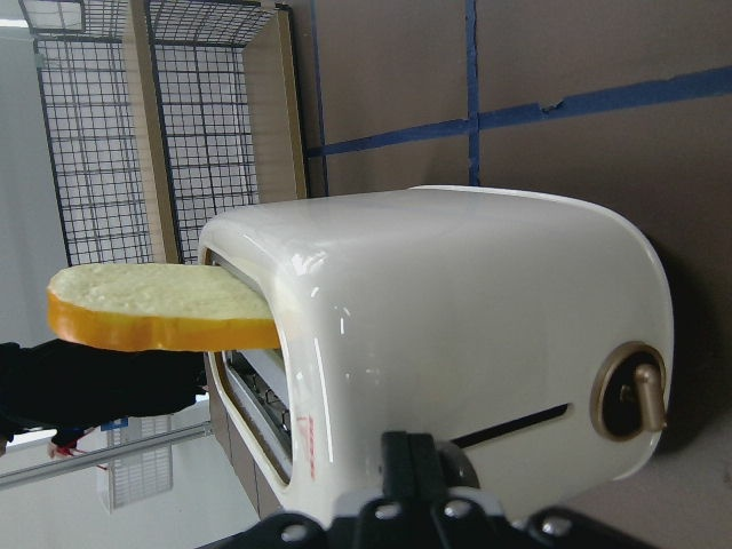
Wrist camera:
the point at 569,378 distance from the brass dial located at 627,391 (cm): 3
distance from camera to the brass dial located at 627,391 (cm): 20
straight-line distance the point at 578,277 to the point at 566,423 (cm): 5
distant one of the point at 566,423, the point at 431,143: point at 431,143
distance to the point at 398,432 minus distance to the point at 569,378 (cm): -3
